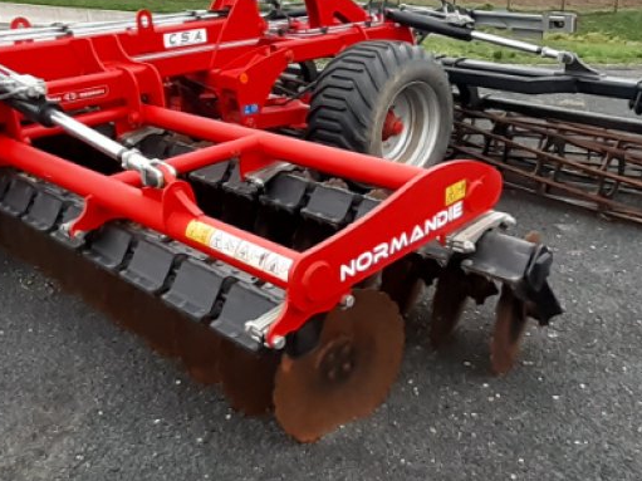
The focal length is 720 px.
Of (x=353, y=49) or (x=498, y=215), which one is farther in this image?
(x=353, y=49)

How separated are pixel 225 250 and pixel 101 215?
0.76 m

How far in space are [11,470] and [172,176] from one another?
120 centimetres

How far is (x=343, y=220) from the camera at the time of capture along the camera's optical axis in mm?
3189

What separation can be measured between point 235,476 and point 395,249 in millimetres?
973

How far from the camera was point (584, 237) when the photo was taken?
14.9 feet

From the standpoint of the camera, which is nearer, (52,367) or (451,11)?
(52,367)

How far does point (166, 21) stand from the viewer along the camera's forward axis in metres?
4.57

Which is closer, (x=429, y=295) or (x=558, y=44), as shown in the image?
(x=429, y=295)

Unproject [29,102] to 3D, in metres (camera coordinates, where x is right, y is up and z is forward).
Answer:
(-1.21, 0.57, 2.95)

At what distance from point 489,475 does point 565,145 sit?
3.45 meters

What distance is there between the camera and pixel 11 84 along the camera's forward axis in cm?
298

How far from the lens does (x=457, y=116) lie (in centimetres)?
580

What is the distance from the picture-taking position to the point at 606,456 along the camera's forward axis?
2692 mm

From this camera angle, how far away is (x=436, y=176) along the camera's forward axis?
2.67 m

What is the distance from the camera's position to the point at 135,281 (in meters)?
2.65

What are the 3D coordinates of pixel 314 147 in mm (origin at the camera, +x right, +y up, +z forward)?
(-28, 408, 3149)

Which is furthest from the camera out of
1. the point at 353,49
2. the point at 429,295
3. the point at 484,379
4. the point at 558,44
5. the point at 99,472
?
the point at 558,44

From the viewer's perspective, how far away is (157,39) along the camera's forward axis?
4170mm

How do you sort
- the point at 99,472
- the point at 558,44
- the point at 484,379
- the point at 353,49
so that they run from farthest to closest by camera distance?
the point at 558,44 → the point at 353,49 → the point at 484,379 → the point at 99,472

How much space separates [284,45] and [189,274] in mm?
2486

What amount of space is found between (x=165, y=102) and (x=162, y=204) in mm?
1831

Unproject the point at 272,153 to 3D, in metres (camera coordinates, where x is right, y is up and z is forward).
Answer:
(-0.23, 0.40, 3.33)
